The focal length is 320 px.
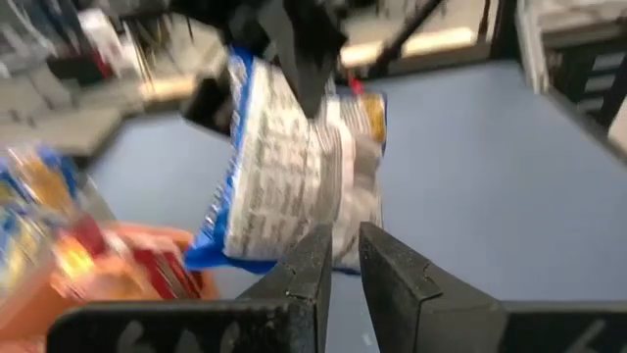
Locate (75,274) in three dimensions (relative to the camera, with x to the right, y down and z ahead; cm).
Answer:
(-16.7, 6.6, 21.8)

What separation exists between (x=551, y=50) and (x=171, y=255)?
648 millimetres

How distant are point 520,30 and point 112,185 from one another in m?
0.676

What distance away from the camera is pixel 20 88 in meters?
3.789

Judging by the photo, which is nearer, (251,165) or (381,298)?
(381,298)

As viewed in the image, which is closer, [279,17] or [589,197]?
[279,17]

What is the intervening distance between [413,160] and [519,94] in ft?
0.717

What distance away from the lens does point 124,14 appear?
0.918 m

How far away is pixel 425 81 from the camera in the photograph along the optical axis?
0.545 metres

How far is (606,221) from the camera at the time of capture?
293 mm

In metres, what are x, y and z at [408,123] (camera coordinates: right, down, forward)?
(0.134, -0.083, 0.465)

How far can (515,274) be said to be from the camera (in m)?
0.271

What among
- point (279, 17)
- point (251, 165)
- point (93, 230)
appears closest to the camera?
point (251, 165)

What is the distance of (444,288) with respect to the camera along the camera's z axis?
62mm

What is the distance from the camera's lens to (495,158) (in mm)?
379

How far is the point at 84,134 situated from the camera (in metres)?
2.612

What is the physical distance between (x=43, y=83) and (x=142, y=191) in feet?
13.592
